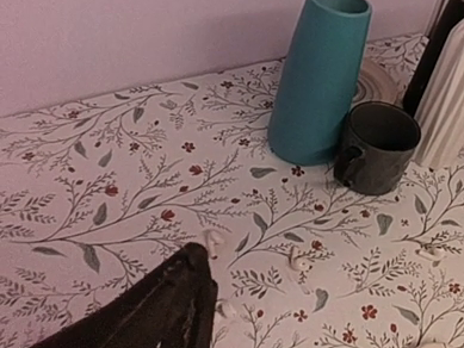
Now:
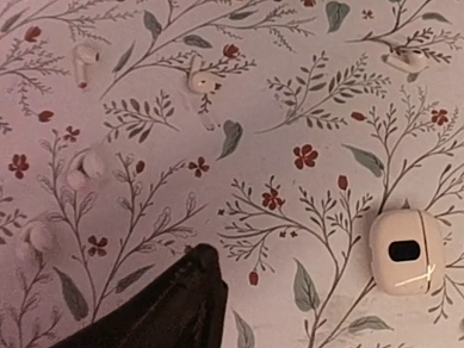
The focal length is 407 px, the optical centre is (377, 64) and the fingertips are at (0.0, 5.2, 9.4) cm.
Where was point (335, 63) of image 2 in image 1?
[385, 255]
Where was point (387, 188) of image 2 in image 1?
[421, 332]
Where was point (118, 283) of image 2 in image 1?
out of view
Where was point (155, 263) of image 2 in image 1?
out of view
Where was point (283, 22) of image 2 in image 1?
[349, 227]
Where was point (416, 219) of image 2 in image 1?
out of view
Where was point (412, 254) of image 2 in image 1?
out of view
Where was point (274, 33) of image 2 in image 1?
[344, 235]
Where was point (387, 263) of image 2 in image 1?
out of view
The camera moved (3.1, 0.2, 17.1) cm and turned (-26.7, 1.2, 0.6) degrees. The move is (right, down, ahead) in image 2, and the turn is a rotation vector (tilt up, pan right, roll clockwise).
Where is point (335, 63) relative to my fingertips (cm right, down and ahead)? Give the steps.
In image 1: (385, 255)
Lens distortion: noticeable, but triangulation still works here
Corrected for the turn = (385, 255) rotated by (26.7, -1.2, -0.6) degrees = (377, 53)
Shift in x = 377 − 335 = 42 px
Pixels from centre = 377 − 377 = 0 px
Depth = (focal length × move right − pixels from centre × move ahead) / shift = (407 × 3.1 − 0 × 17.1) / 42 = (1261.7 − 0) / 42 = 1261.7 / 42 = 30.0 cm
Right of the camera = (x − centre x) × depth / focal length = (335 − 377) × 30.0 / 407 = -3.1 cm
Down from the camera = (y − centre y) × depth / focal length = (63 − 64) × 30.0 / 407 = -0.1 cm
Offset = (right, down, depth) − fingertips = (-3.1, -0.1, 30.0) − (0.0, 5.2, 9.4) = (-3.1, -5.3, 20.6) cm
Between the fingers? no
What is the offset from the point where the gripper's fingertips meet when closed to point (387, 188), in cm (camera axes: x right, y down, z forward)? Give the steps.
In image 1: (421, 332)
Lens distortion: too large to triangulate
Estimated depth ≈ 25.8 cm
Right of the camera ≈ 0.6 cm
Down from the camera ≈ 8.1 cm
Offset = (right, down, depth) − fingertips = (0.6, 8.1, 25.8) − (0.0, 5.2, 9.4) = (0.6, 2.9, 16.4) cm
Between the fingers? no
